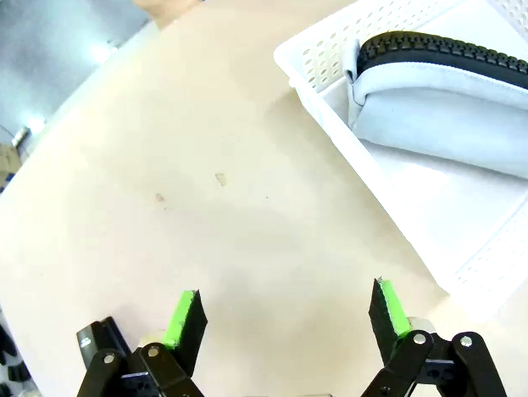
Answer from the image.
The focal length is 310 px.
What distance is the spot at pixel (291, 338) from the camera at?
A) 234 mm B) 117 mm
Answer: A
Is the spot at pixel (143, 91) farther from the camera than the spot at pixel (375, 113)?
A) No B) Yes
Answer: B
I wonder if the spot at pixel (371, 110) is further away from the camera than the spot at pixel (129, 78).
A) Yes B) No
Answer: B
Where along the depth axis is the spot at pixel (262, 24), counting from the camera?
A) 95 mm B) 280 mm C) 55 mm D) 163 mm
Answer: B
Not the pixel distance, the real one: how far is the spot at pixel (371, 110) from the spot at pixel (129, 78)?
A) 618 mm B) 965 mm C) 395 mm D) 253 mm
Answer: D
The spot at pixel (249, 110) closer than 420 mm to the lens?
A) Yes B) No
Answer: A
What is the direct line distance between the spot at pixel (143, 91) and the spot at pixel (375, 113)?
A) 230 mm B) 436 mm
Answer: A
